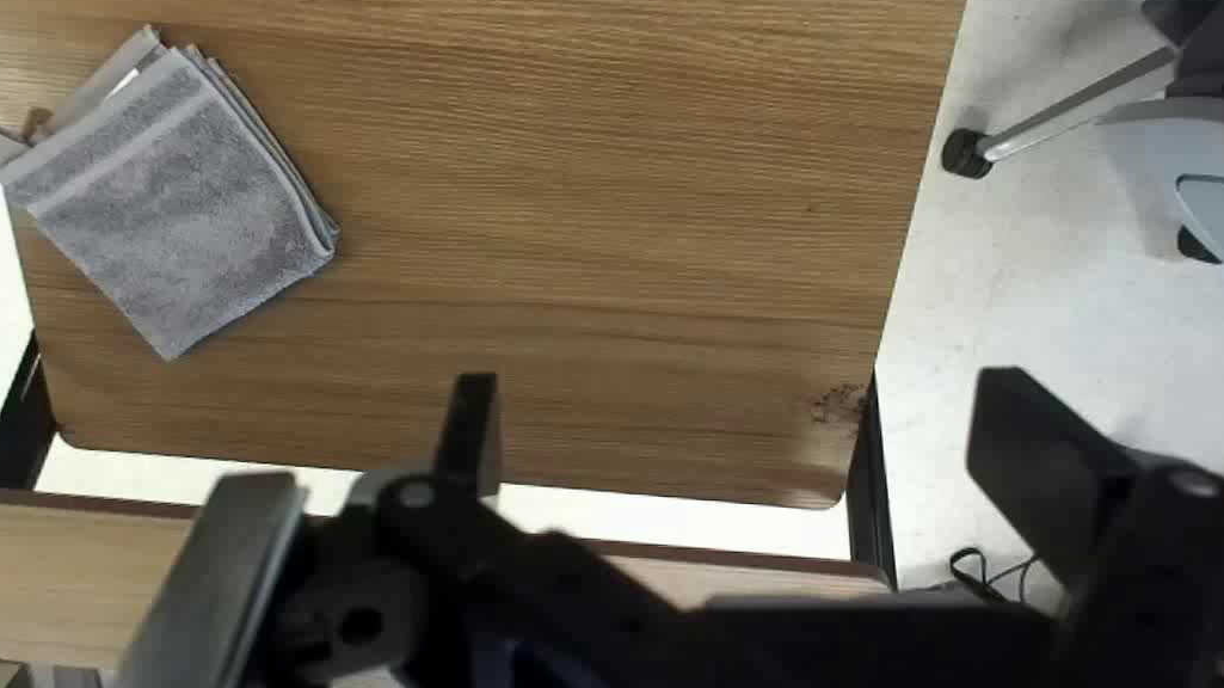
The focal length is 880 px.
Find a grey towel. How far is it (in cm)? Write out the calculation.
Position in the image: (174, 206)
Endpoints: (83, 85), (243, 317)
Apparent size = sqrt((243 - 83)**2 + (317 - 85)**2) = 282 px
True size ~ 17.7 cm
Depth = focal length * true size / apparent size = 880 * 17.7 / 282 = 55.2 cm
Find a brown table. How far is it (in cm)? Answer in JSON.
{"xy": [602, 140], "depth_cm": 56.5}
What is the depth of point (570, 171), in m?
0.57
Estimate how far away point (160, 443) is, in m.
0.69
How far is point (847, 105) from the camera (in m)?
0.55
